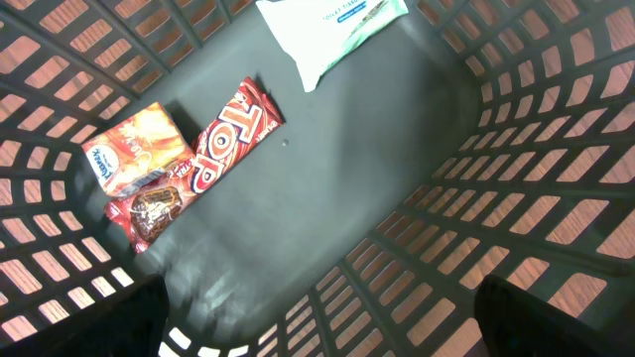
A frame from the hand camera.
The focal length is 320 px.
The axial distance from the jaws to the orange snack pack at [135, 152] is 141 millimetres.
The horizontal offset in the image from the tool tip to the mint wipes pack at [320, 28] is 1 millimetre to the right.
The fingertips would draw level with the mint wipes pack at [320, 28] after a forward move of 230 millimetres.
The TCP, moving up or down in the tool frame to center on the mint wipes pack at [320, 28], needs to go 67 millimetres up.
The orange snack pack at [135, 152] is positioned to the gripper's left.
